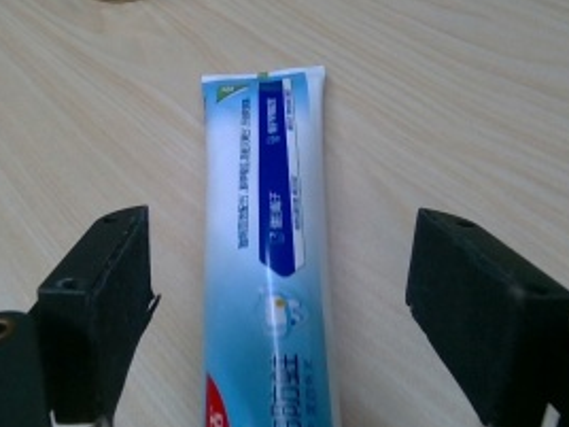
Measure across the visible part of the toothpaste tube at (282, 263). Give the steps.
Actual size ≈ 3.9 cm
Endpoints: (208, 264), (326, 263)
Size in the image = sqrt((326 - 208)^2 + (264 - 263)^2) = 118 px
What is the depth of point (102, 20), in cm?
26.7
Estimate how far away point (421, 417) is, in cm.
14.3
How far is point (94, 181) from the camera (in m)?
0.20
